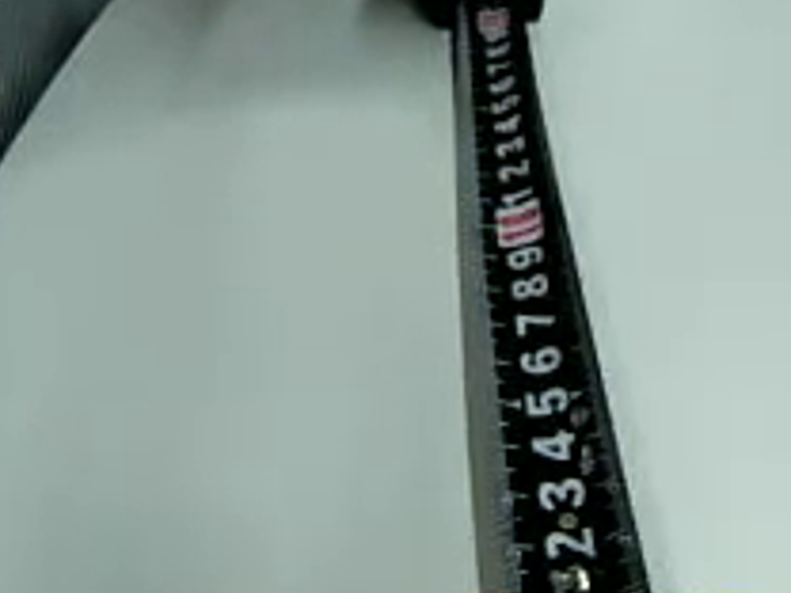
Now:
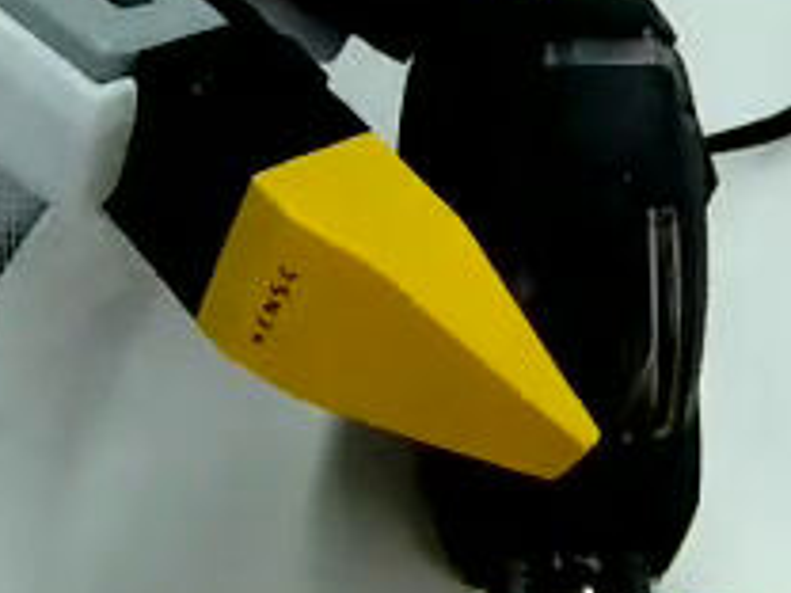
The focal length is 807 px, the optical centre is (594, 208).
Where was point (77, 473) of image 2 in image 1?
[205, 40]
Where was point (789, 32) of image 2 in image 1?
out of view
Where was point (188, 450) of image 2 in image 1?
[276, 18]
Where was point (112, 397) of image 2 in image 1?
[222, 10]
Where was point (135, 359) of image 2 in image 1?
out of view
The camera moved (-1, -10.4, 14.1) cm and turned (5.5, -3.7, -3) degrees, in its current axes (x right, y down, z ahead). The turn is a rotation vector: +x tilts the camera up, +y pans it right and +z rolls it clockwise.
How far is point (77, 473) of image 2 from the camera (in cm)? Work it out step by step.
In image 1: (205, 40)
Lens distortion: too large to triangulate
Depth ~ 14.8 cm
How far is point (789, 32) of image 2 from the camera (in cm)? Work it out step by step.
In image 1: out of view, so can't triangulate
Depth ~ 31.4 cm
